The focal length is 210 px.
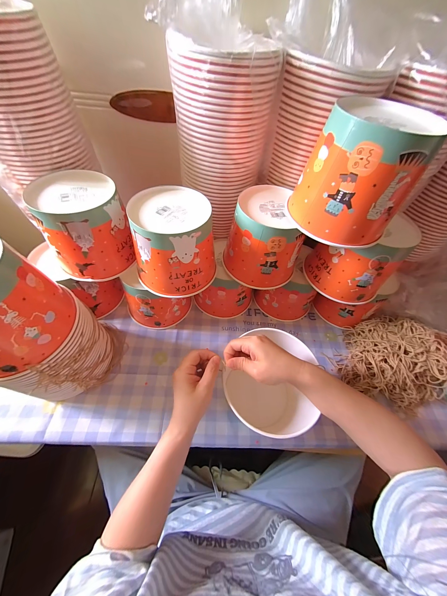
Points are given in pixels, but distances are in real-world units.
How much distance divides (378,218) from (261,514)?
52.2cm

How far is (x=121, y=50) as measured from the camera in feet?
1.574

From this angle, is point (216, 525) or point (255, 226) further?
point (216, 525)

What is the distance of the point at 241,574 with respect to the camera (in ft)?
0.943

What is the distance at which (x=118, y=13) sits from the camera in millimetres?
438

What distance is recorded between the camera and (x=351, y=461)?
0.475 m

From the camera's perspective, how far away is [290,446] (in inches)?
15.72

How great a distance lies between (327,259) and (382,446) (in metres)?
0.297

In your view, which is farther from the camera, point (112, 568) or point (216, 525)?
point (216, 525)

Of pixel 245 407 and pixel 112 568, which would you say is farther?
pixel 245 407

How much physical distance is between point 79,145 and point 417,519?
0.732 metres

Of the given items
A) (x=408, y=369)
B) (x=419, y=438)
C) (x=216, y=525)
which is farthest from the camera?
(x=408, y=369)

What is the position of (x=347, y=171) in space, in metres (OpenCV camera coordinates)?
(0.148, -0.151, 0.250)

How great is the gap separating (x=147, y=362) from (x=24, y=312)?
0.253 m

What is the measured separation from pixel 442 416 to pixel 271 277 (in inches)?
19.79

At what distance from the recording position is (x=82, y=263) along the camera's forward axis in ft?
1.222

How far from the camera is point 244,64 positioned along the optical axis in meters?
0.272

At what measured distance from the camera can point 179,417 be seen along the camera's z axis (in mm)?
283

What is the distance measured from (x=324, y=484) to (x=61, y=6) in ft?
3.683

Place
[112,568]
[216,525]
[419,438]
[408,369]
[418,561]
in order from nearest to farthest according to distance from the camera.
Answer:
[418,561], [112,568], [419,438], [216,525], [408,369]

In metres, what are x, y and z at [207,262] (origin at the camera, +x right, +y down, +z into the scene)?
(-0.030, -0.065, 0.380)

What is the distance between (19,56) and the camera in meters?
0.274

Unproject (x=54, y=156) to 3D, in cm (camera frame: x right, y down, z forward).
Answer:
(-29.0, -24.2, 35.7)
